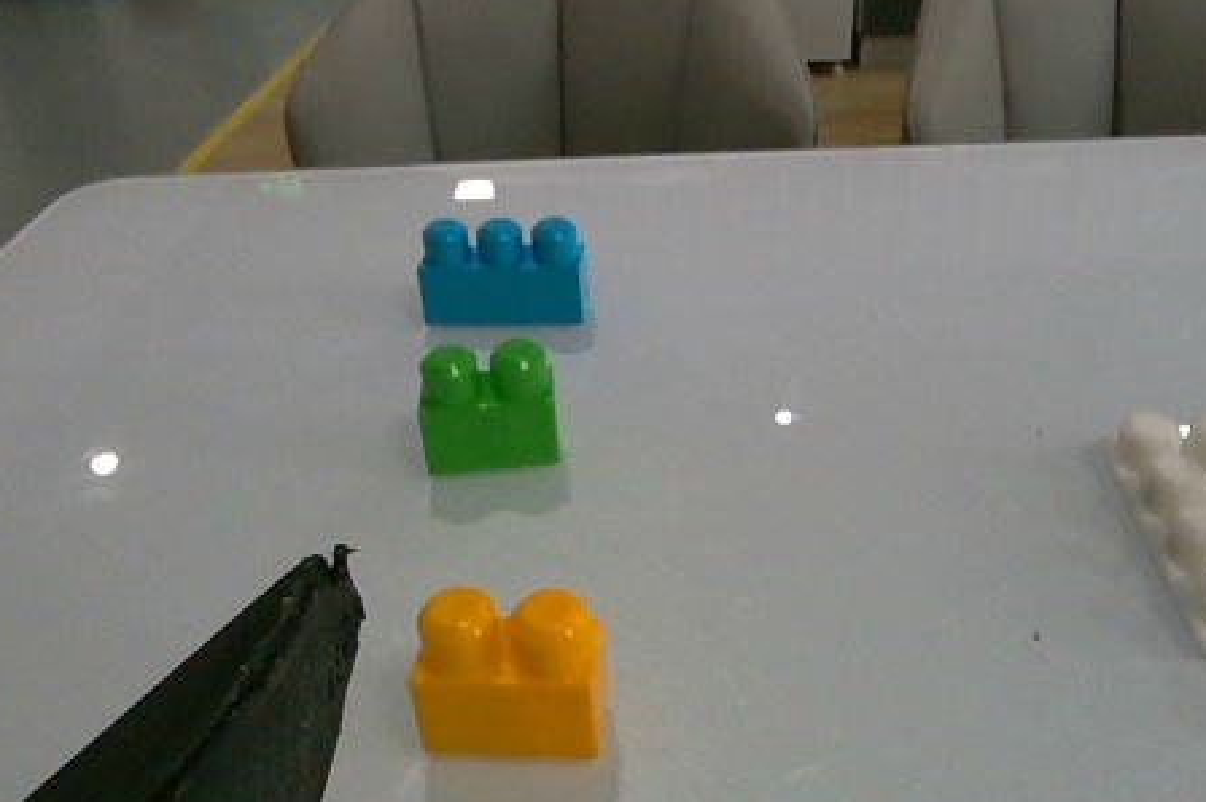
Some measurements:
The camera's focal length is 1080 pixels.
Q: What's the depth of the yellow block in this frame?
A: 0.367 m
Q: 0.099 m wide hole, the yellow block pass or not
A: yes
